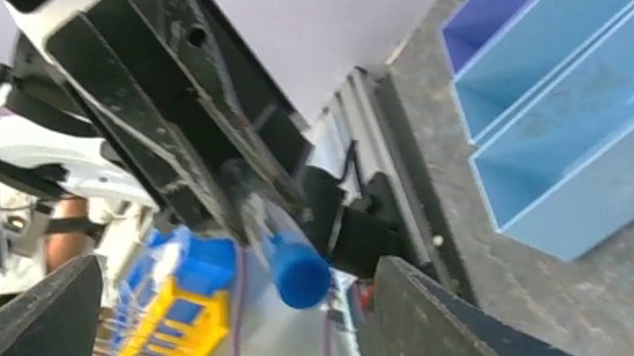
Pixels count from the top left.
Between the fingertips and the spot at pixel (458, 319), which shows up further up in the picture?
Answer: the fingertips
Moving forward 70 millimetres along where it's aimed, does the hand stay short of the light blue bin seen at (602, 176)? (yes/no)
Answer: yes
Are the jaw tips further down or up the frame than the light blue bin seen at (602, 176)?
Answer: down
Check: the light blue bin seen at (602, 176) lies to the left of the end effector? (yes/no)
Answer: no
